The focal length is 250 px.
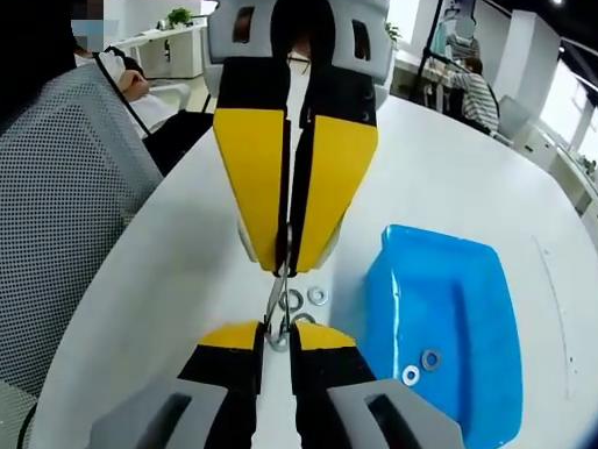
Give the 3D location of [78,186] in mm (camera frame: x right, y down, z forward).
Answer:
(-201, -32, 156)

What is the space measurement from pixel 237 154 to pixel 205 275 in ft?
0.455

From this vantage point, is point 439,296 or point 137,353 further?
point 439,296

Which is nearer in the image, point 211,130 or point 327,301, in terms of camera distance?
point 327,301

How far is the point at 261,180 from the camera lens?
65 mm

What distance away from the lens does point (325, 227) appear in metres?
0.069

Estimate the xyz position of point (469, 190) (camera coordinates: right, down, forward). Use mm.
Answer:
(278, -51, 327)

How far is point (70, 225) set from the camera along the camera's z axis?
15.1 centimetres

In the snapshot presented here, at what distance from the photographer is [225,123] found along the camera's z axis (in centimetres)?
6.3

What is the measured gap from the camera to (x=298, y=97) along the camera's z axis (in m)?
0.446

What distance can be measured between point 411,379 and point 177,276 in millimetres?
193

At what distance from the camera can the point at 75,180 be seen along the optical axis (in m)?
0.151

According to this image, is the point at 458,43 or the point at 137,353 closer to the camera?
the point at 137,353

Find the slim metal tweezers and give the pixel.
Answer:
(275,296)

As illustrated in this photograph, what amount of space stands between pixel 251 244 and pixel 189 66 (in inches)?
137.62

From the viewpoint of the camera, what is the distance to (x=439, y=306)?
0.603 ft

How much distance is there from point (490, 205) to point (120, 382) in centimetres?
49.6

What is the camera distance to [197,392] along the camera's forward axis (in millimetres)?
51

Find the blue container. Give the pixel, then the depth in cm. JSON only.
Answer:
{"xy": [451, 287], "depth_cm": 19.6}
